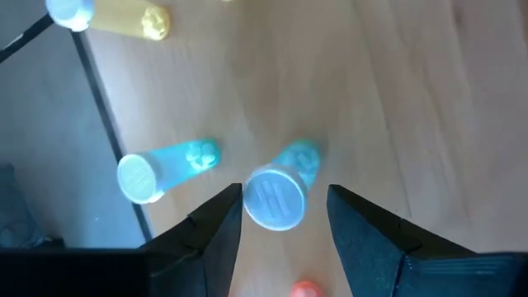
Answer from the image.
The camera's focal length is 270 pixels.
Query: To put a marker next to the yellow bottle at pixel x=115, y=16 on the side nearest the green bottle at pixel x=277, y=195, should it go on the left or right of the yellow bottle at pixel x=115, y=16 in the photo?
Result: right
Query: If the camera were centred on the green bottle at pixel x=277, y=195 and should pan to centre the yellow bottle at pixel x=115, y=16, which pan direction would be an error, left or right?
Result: right
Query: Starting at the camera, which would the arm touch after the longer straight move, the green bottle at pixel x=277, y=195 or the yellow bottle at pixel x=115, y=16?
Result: the yellow bottle
